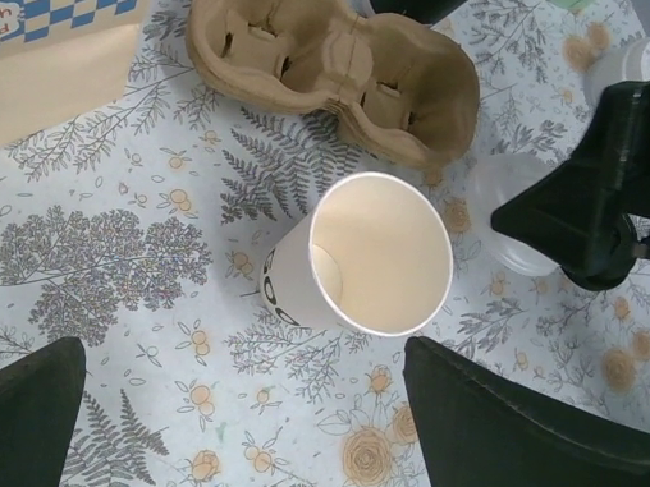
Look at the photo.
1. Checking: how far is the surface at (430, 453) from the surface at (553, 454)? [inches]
~2.2 inches
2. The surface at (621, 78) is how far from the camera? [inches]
21.4 inches from the camera.
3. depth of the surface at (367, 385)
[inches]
15.7 inches from the camera.
